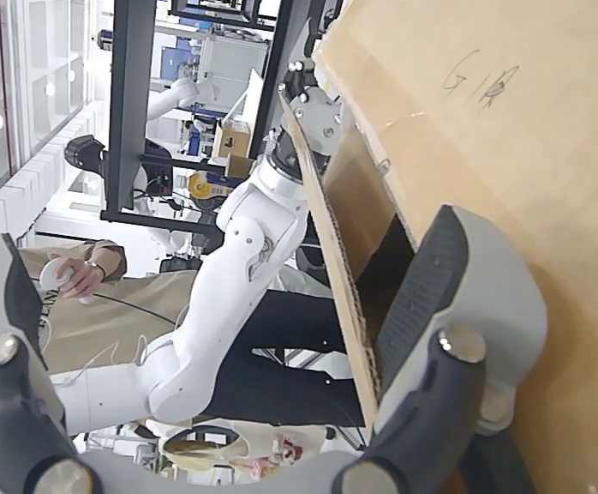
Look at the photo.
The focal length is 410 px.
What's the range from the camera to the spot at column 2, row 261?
I'd estimate 0.092m.
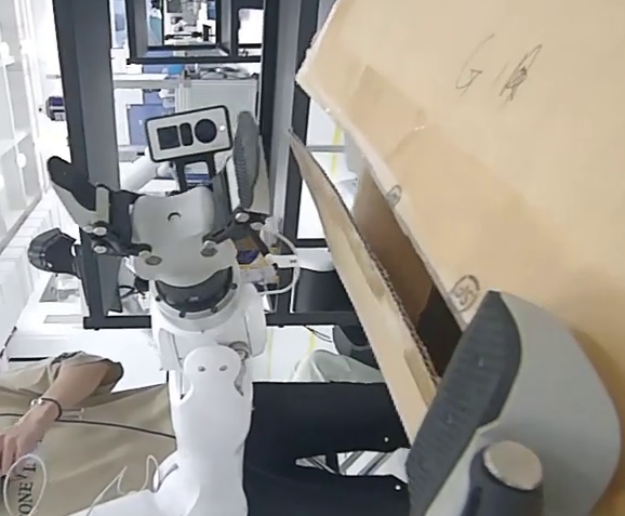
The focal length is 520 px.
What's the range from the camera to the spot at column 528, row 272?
I'd estimate 0.123m.
